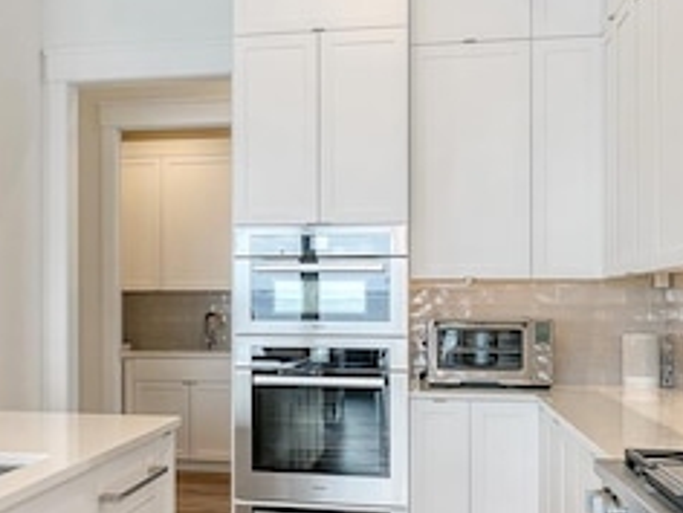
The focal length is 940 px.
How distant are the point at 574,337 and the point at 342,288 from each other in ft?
3.71

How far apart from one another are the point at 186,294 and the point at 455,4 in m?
3.67

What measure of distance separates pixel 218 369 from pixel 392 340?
10.3 feet

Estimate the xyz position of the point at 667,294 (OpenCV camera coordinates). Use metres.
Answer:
(1.32, 0.17, 4.25)

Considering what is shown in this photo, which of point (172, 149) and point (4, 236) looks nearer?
point (4, 236)

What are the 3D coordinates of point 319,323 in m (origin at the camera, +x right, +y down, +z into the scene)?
(-0.10, 0.29, 4.09)

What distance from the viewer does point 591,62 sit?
4318 millimetres

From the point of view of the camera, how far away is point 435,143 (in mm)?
4327

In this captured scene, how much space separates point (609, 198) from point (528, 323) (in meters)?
0.60

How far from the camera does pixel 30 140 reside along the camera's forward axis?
4.60 m

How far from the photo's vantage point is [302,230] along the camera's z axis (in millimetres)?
4122

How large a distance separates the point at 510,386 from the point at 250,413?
44.0 inches

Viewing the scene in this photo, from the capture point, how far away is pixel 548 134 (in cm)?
433

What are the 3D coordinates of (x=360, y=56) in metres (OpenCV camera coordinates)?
(0.06, -0.84, 4.13)

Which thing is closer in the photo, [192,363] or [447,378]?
[447,378]

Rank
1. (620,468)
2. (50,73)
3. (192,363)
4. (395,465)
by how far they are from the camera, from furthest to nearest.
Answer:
(192,363) → (50,73) → (395,465) → (620,468)

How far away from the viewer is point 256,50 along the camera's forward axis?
13.6 ft

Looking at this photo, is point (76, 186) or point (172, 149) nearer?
point (76, 186)

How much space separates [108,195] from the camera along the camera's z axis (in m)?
6.24

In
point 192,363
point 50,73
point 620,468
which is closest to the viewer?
point 620,468

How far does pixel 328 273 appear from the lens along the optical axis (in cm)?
410

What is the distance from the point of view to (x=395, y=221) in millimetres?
4113

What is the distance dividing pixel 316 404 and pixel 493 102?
4.95ft
